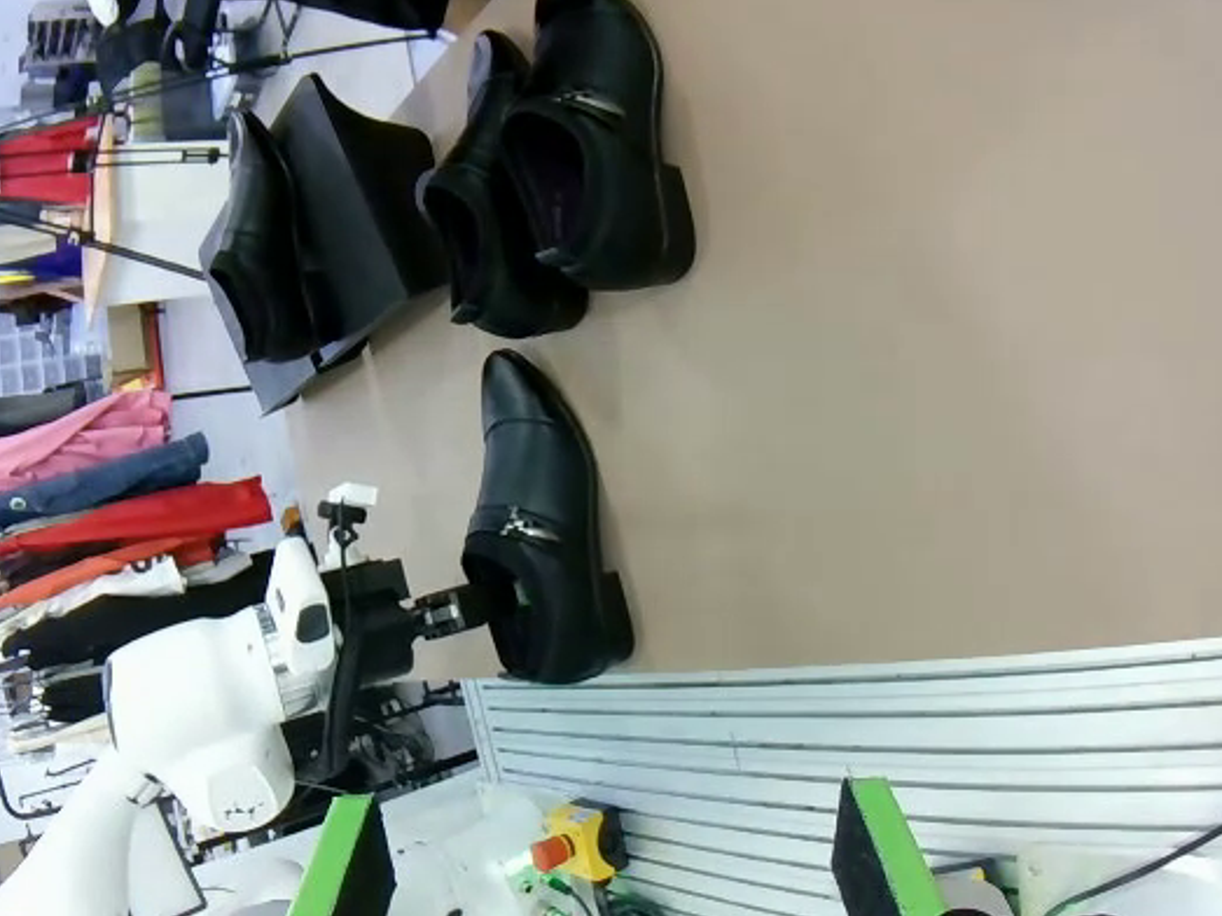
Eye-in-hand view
The span of the black dress shoe @ (533,552) from edge to edge is 0.10 m.
From the viewpoint of this photo, the black dress shoe @ (533,552) is 0.62 m away.
The actual length of the black dress shoe @ (533,552) is close to 0.27 m.
The camera is separated from the black leather shoe @ (248,255) by 0.73 m.
